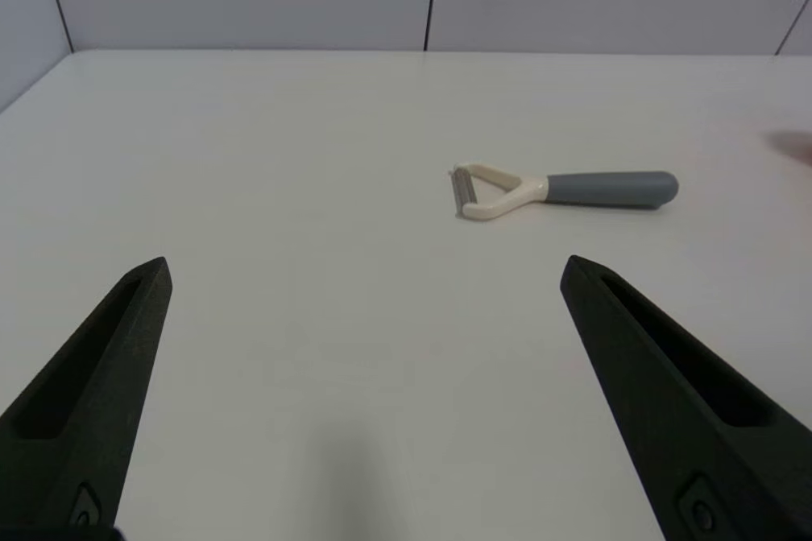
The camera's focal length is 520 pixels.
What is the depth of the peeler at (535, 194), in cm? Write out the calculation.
Physical size ≈ 13.9 cm
Edges: (453, 191), (670, 200)
Size in pixels = √((670 − 453)² + (200 − 191)²) = 217 px
Depth = focal length × physical size ÷ size in pixels = 520 × 13.9 ÷ 217 = 33.3 cm
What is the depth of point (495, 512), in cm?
19.6
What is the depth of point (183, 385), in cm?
23.9
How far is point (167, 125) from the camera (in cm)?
44.1
